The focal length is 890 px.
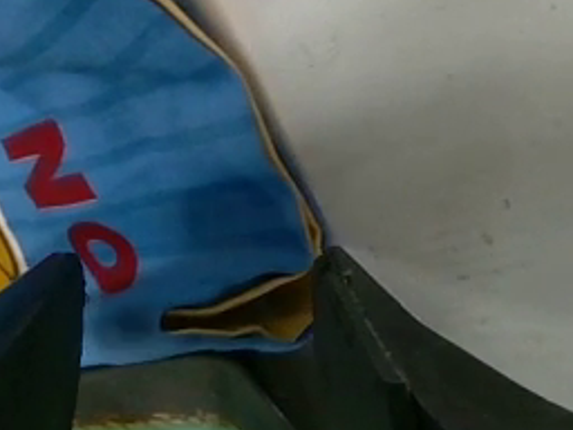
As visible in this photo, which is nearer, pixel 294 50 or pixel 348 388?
pixel 348 388

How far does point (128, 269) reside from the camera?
18.3cm

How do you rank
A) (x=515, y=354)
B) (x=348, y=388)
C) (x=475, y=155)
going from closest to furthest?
(x=348, y=388)
(x=475, y=155)
(x=515, y=354)

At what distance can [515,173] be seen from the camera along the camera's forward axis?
0.134 meters

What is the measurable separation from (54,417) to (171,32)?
6.0cm

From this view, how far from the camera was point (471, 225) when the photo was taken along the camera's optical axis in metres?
0.144

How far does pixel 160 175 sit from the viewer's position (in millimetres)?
162

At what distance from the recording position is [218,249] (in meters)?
0.167

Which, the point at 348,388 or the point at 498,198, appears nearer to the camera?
the point at 348,388

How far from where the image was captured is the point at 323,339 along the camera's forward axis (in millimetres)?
143

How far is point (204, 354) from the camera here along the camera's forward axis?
17.8 centimetres

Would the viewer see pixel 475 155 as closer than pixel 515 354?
Yes

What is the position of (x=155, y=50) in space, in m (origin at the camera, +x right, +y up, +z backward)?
(-0.021, 0.026, -0.139)

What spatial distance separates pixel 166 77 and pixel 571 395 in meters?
0.087

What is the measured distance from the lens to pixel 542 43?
119mm

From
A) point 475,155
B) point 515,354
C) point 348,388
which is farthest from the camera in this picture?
point 515,354

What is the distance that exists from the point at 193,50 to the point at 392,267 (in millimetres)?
52

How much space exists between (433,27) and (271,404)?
0.089 metres

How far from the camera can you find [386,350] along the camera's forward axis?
3.91 inches

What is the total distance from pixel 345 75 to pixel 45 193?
76mm

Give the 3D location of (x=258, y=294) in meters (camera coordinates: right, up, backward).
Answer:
(-0.005, -0.015, -0.166)

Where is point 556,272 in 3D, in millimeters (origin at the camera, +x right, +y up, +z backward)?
(42, -9, -142)
